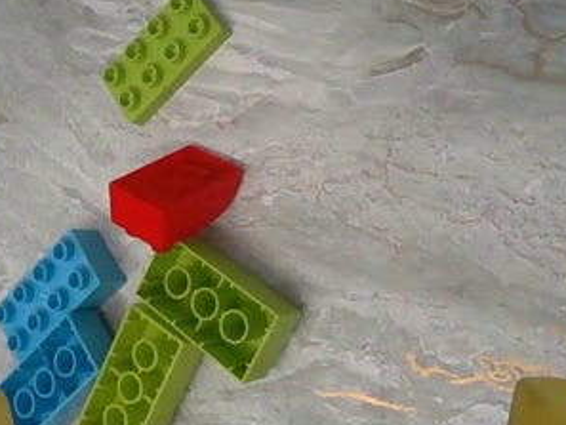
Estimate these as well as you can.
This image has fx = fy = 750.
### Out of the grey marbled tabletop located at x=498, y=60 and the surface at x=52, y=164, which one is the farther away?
the surface at x=52, y=164

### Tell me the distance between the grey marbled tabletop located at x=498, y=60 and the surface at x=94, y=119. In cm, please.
19.6 cm

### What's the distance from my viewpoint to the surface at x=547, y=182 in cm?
26.5 cm

